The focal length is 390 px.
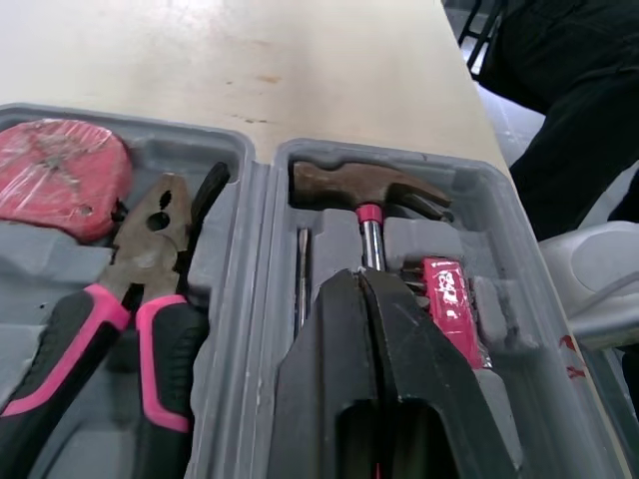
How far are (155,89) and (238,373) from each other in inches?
6.95

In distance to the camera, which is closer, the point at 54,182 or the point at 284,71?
the point at 54,182

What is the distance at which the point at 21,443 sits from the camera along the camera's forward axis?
0.10 meters

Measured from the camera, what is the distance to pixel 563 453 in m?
0.13

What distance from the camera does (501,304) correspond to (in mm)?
162

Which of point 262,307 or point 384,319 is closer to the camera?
point 384,319

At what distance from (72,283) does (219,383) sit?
2.54 inches

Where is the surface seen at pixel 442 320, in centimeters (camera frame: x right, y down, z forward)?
(4.4, 3.0, 14.7)

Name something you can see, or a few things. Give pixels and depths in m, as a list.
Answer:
- hammer (363, 187): 0.183 m
- red tape measure (61, 174): 0.154 m

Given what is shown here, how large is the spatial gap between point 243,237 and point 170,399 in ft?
0.20

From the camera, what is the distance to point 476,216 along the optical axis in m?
0.20

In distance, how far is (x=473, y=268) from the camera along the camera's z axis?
6.87 inches

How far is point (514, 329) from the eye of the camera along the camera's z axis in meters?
0.15

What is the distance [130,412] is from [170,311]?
0.03 m

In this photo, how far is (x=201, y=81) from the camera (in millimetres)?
235

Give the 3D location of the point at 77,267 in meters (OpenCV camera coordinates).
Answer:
(-0.088, 0.010, 0.138)

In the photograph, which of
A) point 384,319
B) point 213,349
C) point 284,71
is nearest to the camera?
point 384,319

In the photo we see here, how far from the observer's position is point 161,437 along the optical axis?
0.11m
